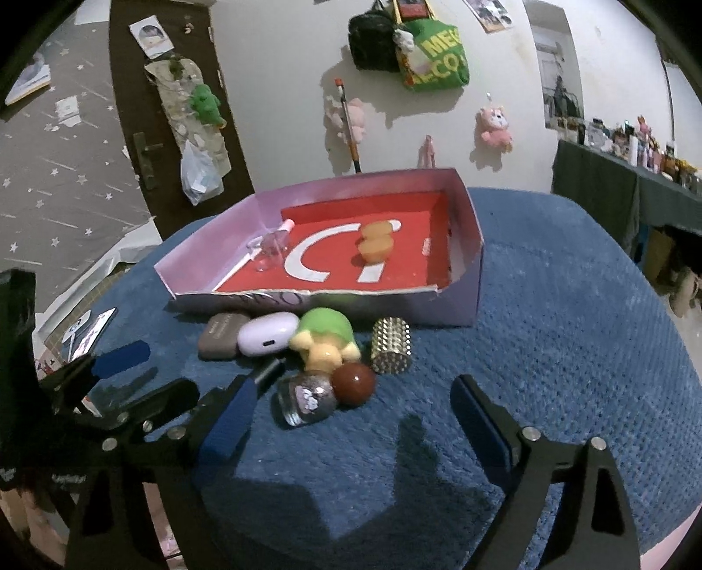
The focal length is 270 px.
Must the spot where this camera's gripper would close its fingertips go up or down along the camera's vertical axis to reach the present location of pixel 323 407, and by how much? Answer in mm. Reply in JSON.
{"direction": "down", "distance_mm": 21}

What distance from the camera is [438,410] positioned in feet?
0.47

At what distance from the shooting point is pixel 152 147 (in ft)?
2.36

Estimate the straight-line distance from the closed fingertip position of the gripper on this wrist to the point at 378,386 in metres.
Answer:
0.04

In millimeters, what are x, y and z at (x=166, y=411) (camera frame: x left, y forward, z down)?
(92, 103, 53)

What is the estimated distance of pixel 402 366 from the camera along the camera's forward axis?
0.17 m

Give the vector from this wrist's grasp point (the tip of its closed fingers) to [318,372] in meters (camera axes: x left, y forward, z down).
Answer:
(0.021, 0.026, 0.003)

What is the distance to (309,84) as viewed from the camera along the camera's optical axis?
1.06m

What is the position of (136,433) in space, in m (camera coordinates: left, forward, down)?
(0.098, 0.082, 0.058)

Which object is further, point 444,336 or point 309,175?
point 309,175

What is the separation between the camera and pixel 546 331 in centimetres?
16.3

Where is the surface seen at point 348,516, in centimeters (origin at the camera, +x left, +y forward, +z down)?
(0.2, 10.4, 10.7)

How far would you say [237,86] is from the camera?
106.8cm

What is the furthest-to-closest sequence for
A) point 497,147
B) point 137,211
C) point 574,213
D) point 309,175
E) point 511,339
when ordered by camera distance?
point 309,175 > point 497,147 > point 137,211 > point 574,213 > point 511,339

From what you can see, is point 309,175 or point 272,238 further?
point 309,175

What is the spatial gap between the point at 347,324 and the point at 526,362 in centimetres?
12.6

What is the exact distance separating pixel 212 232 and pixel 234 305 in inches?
6.61

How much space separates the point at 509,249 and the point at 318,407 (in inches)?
9.90

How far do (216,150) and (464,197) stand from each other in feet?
4.42

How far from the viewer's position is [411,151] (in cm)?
123.3

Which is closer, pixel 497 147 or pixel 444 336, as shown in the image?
pixel 444 336

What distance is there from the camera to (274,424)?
156mm

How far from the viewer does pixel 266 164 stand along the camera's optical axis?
55.25 inches

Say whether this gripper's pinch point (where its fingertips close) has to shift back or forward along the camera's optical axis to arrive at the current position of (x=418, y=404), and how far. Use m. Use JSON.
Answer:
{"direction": "forward", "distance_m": 0.020}

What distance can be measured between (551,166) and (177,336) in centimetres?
176.0

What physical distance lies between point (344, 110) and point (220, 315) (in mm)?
1273

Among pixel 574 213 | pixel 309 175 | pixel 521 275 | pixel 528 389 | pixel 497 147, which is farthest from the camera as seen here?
pixel 309 175
